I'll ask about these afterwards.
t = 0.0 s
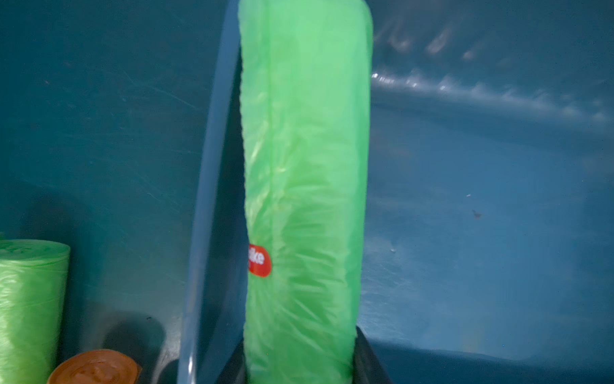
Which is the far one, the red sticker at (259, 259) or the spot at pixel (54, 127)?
spot at pixel (54, 127)
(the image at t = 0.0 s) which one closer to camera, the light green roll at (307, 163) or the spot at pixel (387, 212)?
light green roll at (307, 163)
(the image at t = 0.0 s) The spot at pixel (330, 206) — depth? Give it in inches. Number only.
2.6
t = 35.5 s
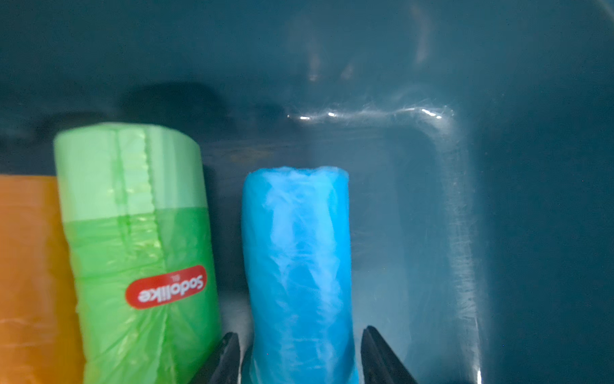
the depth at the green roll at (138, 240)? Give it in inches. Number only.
2.6
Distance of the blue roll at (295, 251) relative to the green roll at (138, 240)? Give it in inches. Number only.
1.9
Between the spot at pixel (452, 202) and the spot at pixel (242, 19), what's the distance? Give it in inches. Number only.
5.7
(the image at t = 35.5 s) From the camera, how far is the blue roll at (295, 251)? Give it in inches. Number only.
3.0
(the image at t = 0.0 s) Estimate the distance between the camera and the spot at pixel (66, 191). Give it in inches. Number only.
5.8
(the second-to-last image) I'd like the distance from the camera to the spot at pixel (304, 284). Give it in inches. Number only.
2.5
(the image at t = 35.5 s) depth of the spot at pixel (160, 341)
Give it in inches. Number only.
2.6
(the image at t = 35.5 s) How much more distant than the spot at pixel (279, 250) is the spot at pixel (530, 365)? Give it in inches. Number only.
1.7
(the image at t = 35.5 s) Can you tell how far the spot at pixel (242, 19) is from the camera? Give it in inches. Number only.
2.9
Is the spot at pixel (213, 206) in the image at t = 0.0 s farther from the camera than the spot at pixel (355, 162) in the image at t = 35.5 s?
no
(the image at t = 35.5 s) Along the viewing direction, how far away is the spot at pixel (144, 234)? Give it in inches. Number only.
2.7
